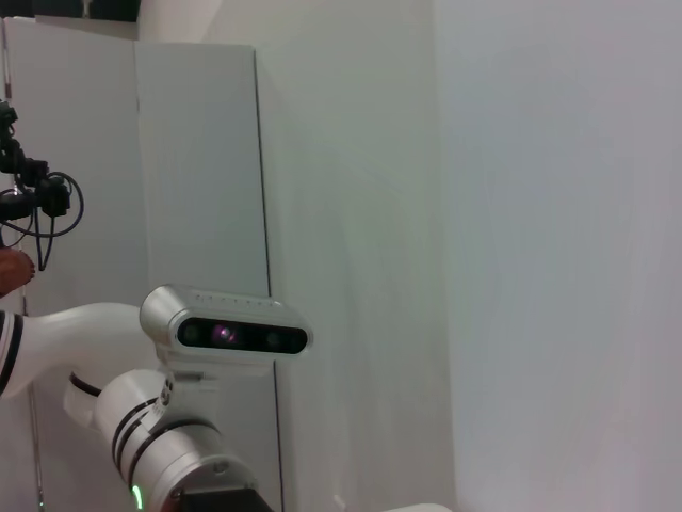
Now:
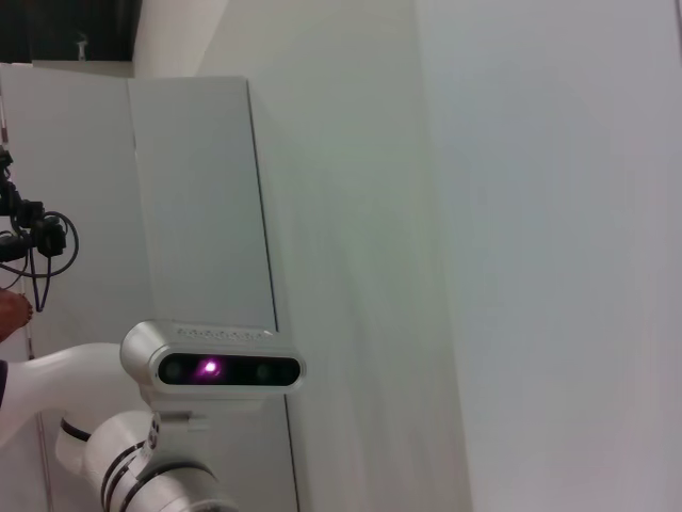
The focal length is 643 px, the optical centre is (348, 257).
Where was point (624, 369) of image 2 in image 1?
[612, 360]
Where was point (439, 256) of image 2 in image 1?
[437, 239]
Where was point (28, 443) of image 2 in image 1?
[18, 399]
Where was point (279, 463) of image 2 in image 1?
[266, 432]
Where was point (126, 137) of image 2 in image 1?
[129, 100]
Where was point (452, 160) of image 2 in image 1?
[457, 146]
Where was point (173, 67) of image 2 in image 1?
[178, 32]
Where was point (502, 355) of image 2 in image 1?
[494, 340]
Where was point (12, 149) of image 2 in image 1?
[16, 106]
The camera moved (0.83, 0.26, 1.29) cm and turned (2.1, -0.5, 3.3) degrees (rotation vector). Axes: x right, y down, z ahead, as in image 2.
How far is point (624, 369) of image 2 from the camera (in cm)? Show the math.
Match in image 1: (612, 360)
Lens distortion: small
Corrected for the turn = (612, 360) rotated by (-2.1, 0.5, -3.3) degrees = (626, 369)
Parallax in x = 626 - 624 = 2 px, too small to triangulate
Depth by eye ≈ 56.6 cm
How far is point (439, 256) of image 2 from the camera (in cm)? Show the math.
Match in image 1: (437, 239)
Lens distortion: small
Corrected for the turn = (437, 239) rotated by (-2.1, 0.5, -3.3) degrees = (442, 257)
Parallax in x = 442 - 439 = 3 px, too small to triangulate
Depth by eye ≈ 114.1 cm
